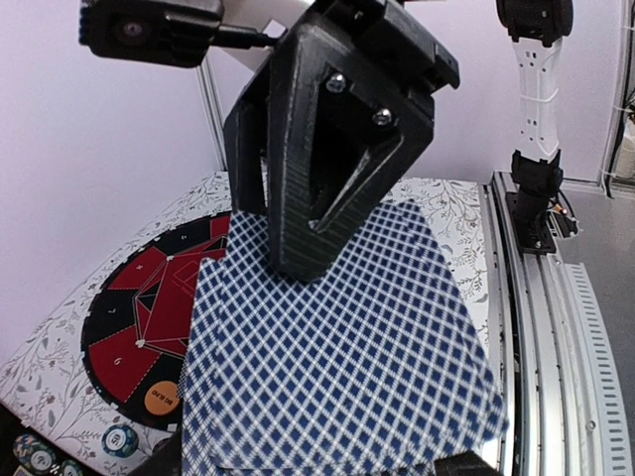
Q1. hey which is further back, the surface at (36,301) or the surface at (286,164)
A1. surface at (36,301)

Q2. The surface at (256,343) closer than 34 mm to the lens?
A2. no

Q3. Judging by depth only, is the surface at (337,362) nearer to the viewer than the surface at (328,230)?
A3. yes

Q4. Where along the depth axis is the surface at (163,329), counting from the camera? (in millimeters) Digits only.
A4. 442

